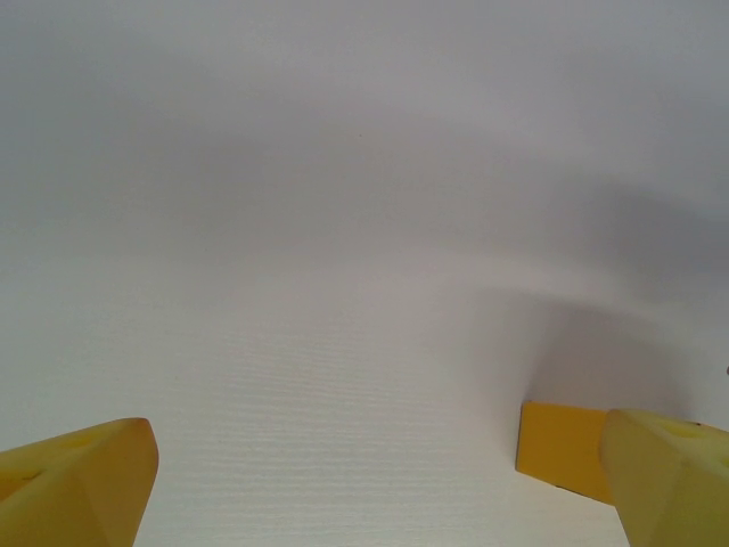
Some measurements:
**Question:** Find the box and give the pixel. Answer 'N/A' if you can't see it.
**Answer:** (564, 447)

